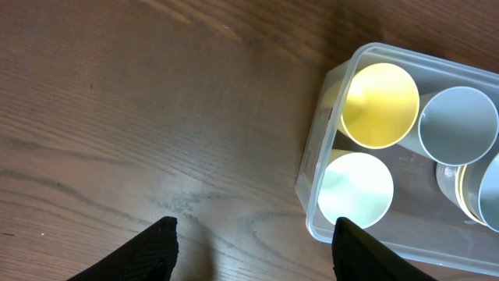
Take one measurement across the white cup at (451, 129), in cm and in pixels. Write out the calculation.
Actual span: about 7.6 cm
Edge pixels: (437, 161), (471, 88)
Span in pixels = sqrt((471 - 437)^2 + (161 - 88)^2) = 81 px
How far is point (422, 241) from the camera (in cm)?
35.6
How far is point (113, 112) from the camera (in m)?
0.301
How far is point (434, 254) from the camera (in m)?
0.266
